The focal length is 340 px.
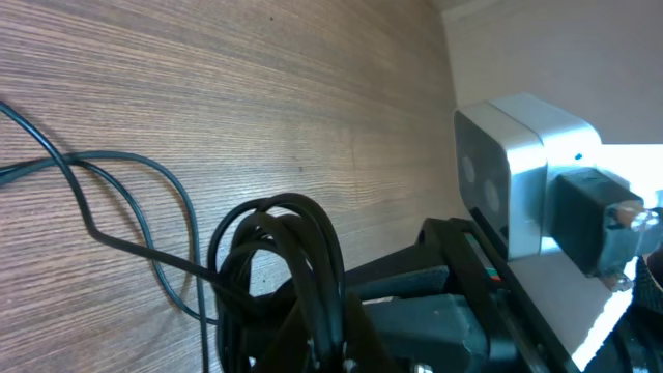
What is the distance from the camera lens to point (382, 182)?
45.8 cm

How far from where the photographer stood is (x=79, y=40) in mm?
195

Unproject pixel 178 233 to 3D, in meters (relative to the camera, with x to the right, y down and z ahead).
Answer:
(-0.105, 0.032, 0.229)

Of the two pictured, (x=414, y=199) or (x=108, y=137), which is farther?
(x=414, y=199)

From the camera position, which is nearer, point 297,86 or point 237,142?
point 237,142

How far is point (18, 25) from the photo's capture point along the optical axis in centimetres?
17.4

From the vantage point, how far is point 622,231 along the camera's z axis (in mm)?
81

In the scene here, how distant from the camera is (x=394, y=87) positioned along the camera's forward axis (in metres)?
0.522

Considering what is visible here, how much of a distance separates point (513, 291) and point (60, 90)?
24.3 centimetres

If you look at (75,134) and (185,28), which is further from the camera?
(185,28)

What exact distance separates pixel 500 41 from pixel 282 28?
57.9 cm

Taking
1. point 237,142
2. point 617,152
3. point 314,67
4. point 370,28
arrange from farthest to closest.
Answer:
point 370,28, point 314,67, point 237,142, point 617,152

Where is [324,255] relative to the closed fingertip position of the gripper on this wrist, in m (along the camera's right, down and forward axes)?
(-0.001, -0.017, -0.015)

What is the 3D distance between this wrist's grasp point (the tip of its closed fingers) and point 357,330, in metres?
0.028

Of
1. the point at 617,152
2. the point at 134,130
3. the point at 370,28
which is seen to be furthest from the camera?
the point at 370,28

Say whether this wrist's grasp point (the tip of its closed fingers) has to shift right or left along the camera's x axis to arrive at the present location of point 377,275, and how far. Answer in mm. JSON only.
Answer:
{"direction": "right", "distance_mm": 19}

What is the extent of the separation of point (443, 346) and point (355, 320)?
46 millimetres

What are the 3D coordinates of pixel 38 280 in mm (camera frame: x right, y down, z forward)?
(-149, 47, 169)

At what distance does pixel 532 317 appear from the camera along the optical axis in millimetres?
110

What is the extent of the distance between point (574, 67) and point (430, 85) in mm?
281

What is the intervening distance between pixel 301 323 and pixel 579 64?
793 mm

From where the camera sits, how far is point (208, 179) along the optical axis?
0.251m

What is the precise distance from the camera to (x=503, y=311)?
0.116m

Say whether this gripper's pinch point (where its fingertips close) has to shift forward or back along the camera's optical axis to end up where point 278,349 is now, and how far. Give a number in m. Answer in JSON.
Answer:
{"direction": "back", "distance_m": 0.034}

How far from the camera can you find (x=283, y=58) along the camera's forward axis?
0.332 metres

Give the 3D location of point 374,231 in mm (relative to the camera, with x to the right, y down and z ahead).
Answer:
(54, 56, 430)

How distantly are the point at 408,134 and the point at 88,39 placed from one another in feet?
1.438
